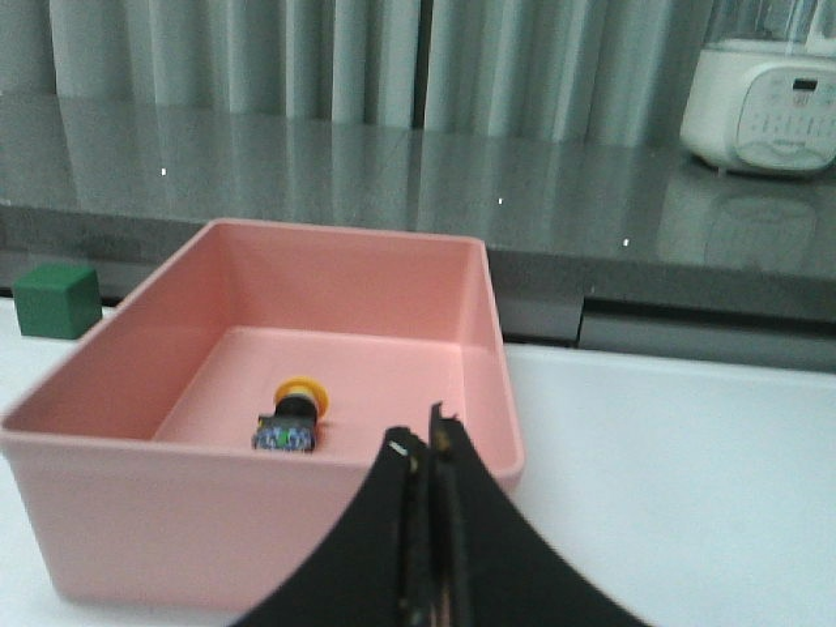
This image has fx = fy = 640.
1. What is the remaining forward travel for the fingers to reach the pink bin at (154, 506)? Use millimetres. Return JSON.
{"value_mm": 145}
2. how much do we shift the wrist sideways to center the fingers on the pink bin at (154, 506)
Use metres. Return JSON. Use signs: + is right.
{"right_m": -0.122}
